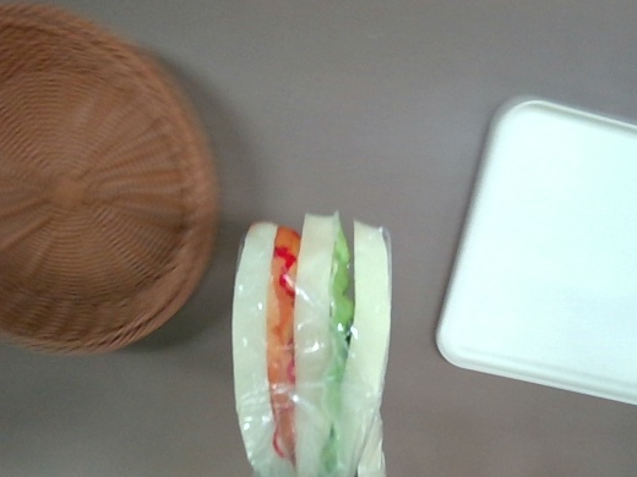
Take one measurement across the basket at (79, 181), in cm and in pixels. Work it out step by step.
Actual span: about 27.4 cm
Opposite edges: (100, 28), (100, 350)
Apparent span = 350 - 28 = 322 px
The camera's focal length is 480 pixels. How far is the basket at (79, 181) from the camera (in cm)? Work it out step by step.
Depth = focal length * actual span / apparent span = 480 * 27.4 / 322 = 40.8 cm
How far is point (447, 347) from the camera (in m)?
0.493
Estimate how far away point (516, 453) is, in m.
0.530
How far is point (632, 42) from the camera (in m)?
0.424
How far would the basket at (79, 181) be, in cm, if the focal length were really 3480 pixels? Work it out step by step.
Depth = focal length * actual span / apparent span = 3480 * 27.4 / 322 = 296.1 cm
